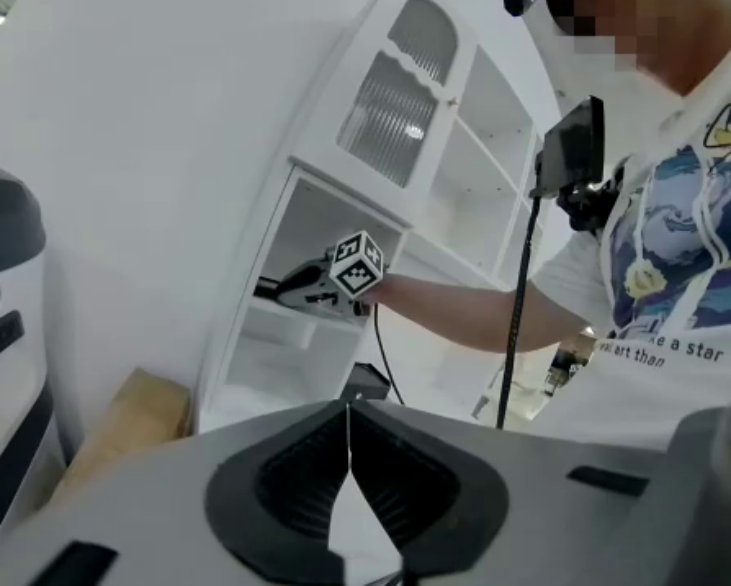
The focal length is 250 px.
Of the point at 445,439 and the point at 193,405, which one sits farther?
the point at 193,405

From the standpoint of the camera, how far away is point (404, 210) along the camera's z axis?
48.1 cm

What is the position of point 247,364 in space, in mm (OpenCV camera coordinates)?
(-311, 193, 607)

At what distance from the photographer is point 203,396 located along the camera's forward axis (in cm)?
42.2

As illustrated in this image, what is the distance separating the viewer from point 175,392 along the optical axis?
0.504 m

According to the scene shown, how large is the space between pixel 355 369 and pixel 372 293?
41.3 centimetres

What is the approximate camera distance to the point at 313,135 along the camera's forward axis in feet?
1.200

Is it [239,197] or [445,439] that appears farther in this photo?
[239,197]

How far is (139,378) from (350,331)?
1.794 feet

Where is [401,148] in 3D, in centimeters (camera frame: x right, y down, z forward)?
(7.6, -29.4, 45.5)

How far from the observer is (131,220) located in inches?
17.21

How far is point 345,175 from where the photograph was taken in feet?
1.330

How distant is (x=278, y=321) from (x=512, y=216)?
0.799m

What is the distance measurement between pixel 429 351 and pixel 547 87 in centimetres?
180.1

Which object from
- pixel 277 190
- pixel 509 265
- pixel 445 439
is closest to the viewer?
pixel 445 439

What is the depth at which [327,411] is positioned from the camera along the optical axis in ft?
0.334

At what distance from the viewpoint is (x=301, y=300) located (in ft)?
1.408

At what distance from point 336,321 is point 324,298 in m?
0.095

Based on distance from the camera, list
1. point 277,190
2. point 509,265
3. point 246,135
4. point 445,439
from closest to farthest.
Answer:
point 445,439, point 277,190, point 246,135, point 509,265

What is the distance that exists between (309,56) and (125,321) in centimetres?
85.7

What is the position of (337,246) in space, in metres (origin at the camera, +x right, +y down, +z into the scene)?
(-0.049, -0.083, 0.430)

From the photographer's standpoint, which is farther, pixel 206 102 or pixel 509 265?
pixel 509 265

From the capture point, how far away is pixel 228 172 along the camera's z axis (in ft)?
1.625
